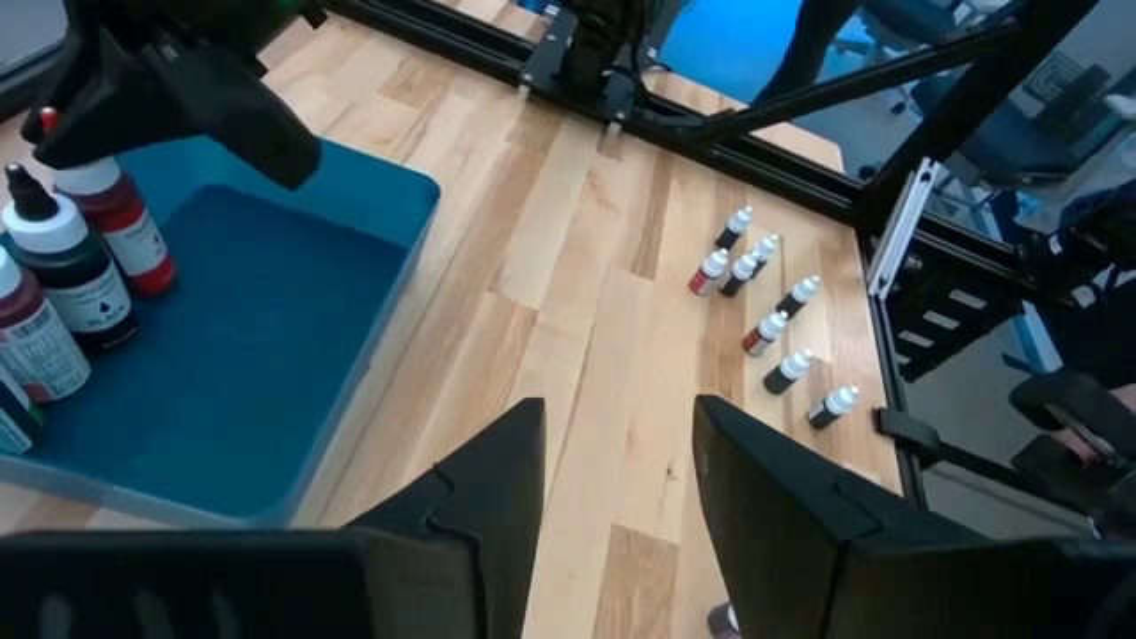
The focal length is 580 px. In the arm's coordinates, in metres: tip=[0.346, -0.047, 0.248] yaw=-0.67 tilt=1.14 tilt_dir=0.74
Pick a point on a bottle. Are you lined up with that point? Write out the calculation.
Bottle: pixel (61, 251)
Spot straight below the gripper: below the picture
Error right in the picture ≈ -0.214 m
Error up in the picture ≈ 0.149 m
Picture right, in the arm's axes = (cos(yaw), sin(yaw)) = (cos(-0.67), sin(-0.67)) = (0.784, -0.621)
Picture up, in the arm's axes = (-sin(yaw), cos(yaw)) = (0.621, 0.784)
Move = error right × picture right + error up × picture up = -0.214 × (0.784, -0.621) + 0.149 × (0.621, 0.784) = (-0.075, 0.250) m
Goal = tip + move = (0.346, -0.047) + (-0.075, 0.250) = (0.271, 0.203) m
Length of the move = √((-0.075)² + 0.250²) = 0.261 m
Lined up (within 0.02 m)? 0.261 ≥ 0.02, so no
